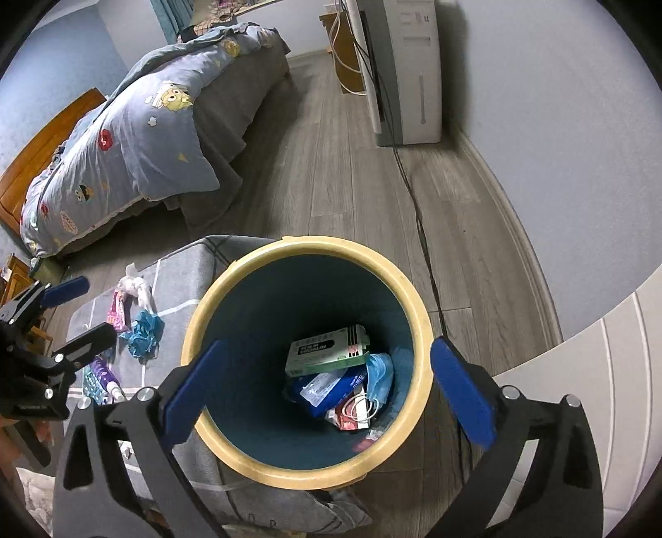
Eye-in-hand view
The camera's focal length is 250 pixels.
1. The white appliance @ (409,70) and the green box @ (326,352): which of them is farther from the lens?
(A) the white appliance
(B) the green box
A
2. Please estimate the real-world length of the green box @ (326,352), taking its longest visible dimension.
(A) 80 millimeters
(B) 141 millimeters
B
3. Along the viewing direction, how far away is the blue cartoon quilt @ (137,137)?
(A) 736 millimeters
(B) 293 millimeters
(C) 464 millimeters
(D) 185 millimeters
C
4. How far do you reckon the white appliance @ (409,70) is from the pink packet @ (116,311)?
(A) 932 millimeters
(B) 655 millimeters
A
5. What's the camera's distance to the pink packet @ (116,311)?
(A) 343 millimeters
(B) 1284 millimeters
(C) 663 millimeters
A
